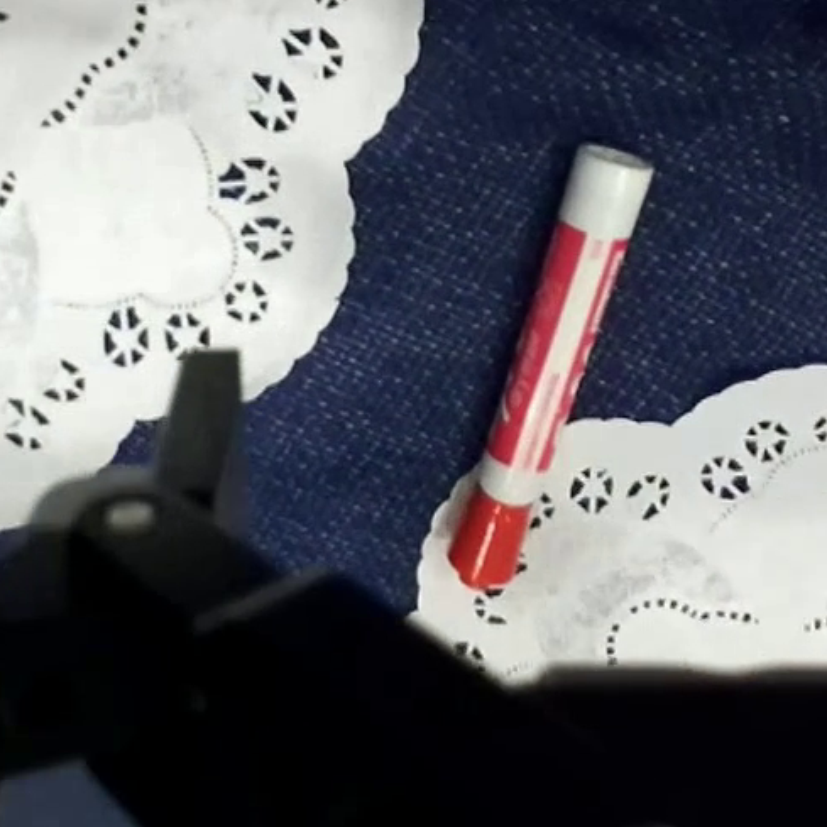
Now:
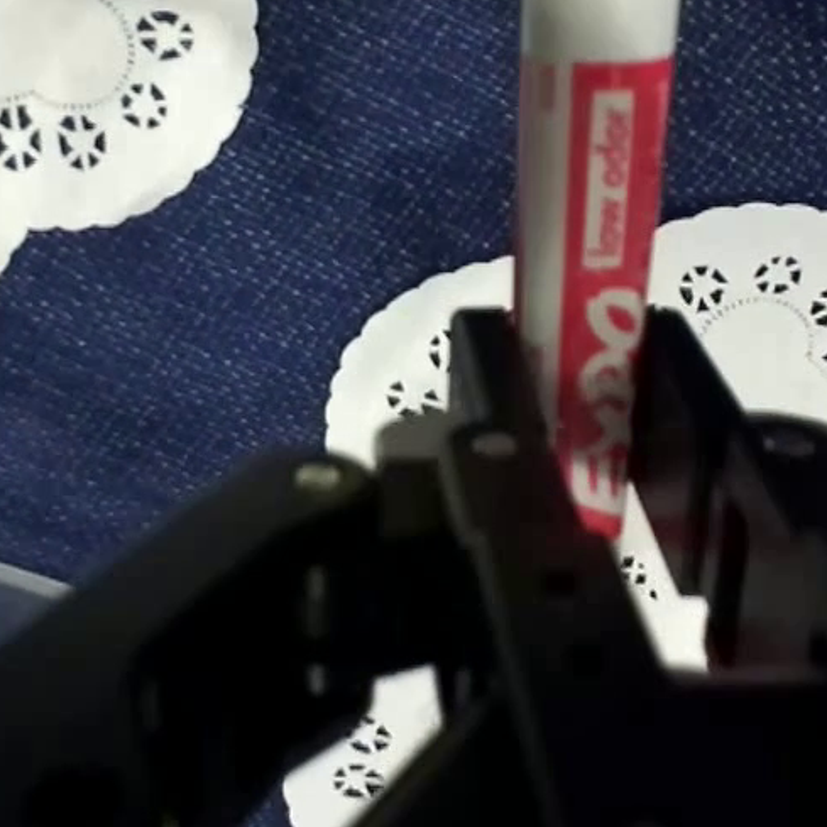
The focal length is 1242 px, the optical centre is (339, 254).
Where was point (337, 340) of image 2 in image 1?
[427, 506]
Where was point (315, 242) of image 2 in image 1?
[407, 420]
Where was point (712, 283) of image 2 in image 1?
[775, 435]
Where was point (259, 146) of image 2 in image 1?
[351, 332]
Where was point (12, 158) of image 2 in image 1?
[121, 355]
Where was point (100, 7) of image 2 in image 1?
[207, 216]
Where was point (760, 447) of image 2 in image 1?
on the gripper
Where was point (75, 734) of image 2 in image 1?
on the gripper
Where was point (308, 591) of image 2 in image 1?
on the gripper
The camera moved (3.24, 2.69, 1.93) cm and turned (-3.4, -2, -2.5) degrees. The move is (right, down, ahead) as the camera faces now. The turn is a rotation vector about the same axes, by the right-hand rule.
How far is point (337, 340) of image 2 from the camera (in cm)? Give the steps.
Match in image 1: (427, 506)
Lens distortion: small
Without the rotation = (427, 506) rotated by (3.4, 2, 2.5) degrees = (460, 435)
Disparity in x = 460 - 337 = 123 px
Pixels from centre = 460 - 339 = 121 px
Depth = (focal length · move right - pixels from centre · move ahead) / disparity = (1242 · 3.24 - 121 · 1.93) / 123 = (4024.08 - 233.53) / 123 = 3790.55 / 123 = 30.8 cm
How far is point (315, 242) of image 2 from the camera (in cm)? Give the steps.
Match in image 1: (407, 420)
Lens distortion: small
Without the rotation = (407, 420) rotated by (3.4, 2, 2.5) degrees = (444, 350)
Disparity in x = 444 - 315 = 129 px
Pixels from centre = 444 - 339 = 105 px
Depth = (focal length · move right - pixels from centre · move ahead) / disparity = (1242 · 3.24 - 105 · 1.93) / 129 = (4024.08 - 202.65) / 129 = 3821.43 / 129 = 29.6 cm
